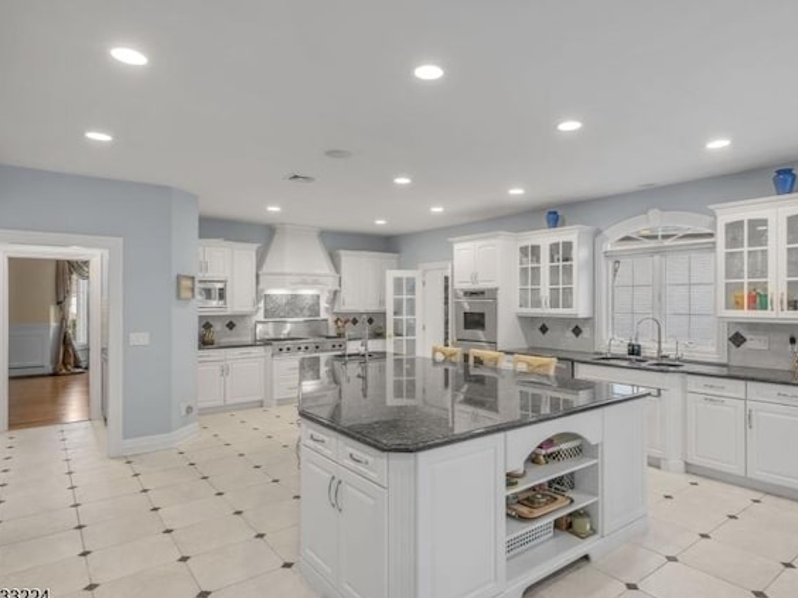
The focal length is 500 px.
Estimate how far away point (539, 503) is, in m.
2.789
